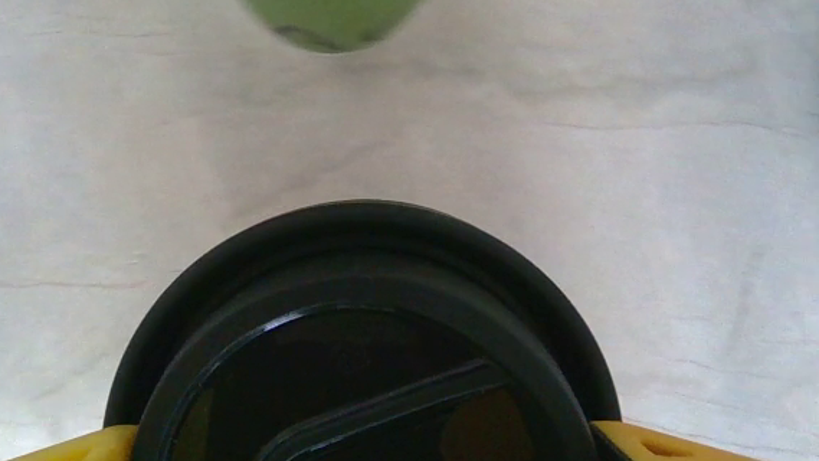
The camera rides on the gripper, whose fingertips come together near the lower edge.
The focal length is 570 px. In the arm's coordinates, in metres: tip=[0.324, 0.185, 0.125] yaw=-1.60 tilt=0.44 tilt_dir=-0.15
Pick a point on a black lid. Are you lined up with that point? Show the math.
Black lid: at (364, 428)
Where the gripper would land: (366, 457)
Gap right in the picture ≈ 0.000 m
Gap up in the picture ≈ 0.009 m
Picture right, in the arm's axes = (cos(yaw), sin(yaw)) = (cos(-1.60), sin(-1.60)) = (-0.029, -1.000)
Picture up, in the arm's axes = (-sin(yaw), cos(yaw)) = (1.000, -0.029)
Move = gap right × picture right + gap up × picture up = 0.000 × (-0.029, -1.000) + 0.009 × (1.000, -0.029) = (0.009, 0.000) m
Target = tip + move = (0.324, 0.185) + (0.009, 0.000) = (0.333, 0.185) m
Distance to move = √(0.009² + 0.000²) = 0.009 m
Lined up (within 0.02 m)? 0.009 < 0.02, so yes
